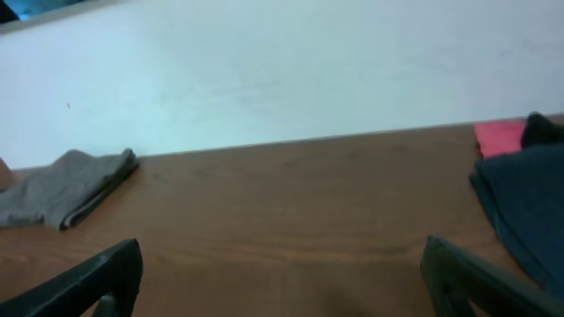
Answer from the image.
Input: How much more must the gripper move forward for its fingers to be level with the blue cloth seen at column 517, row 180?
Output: 237mm along the approach axis.
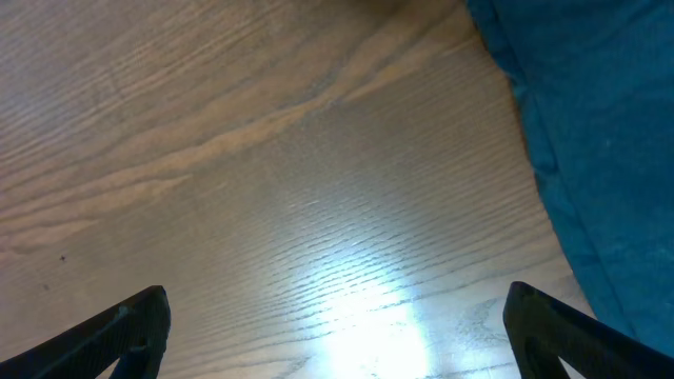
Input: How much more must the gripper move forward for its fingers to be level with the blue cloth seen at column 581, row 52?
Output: 159mm along the approach axis.
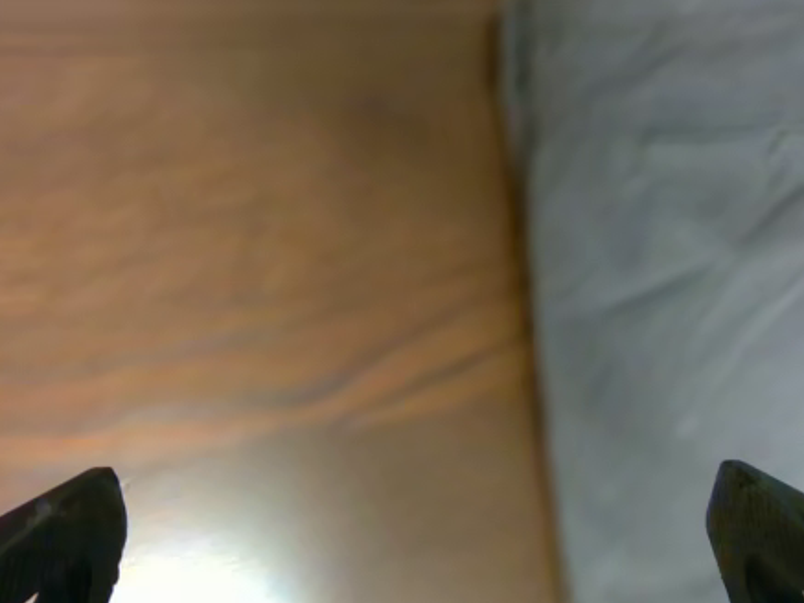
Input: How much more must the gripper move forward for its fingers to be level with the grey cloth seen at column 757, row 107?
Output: 217mm along the approach axis.
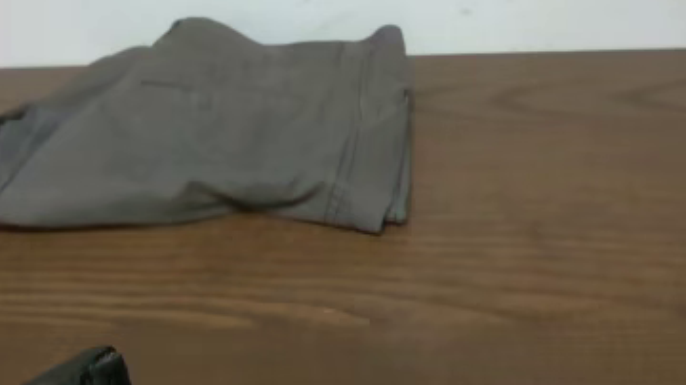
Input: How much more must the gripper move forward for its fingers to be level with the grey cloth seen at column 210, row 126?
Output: 335mm along the approach axis.
